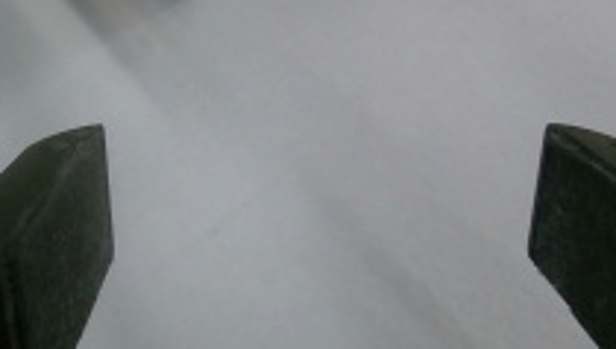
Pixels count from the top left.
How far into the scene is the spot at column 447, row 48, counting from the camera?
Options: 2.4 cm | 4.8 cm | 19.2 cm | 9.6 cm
19.2 cm
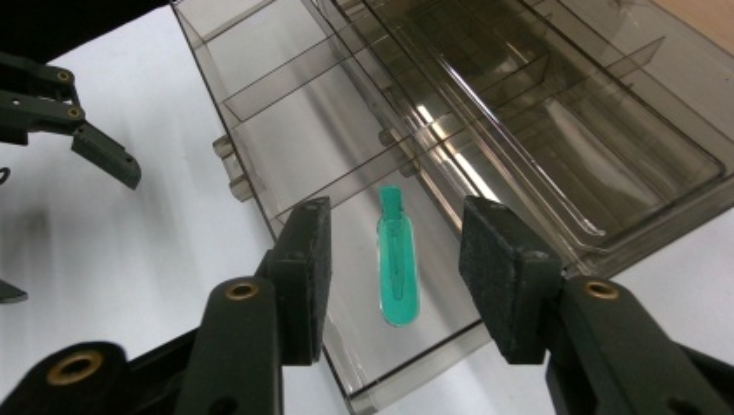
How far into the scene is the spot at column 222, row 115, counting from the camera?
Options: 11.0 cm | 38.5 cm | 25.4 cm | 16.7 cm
16.7 cm
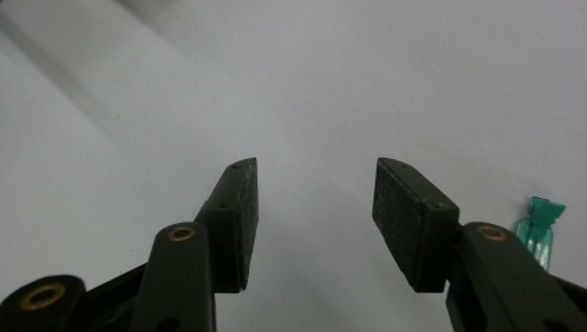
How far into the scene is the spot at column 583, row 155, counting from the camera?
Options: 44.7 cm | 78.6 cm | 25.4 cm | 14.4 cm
14.4 cm
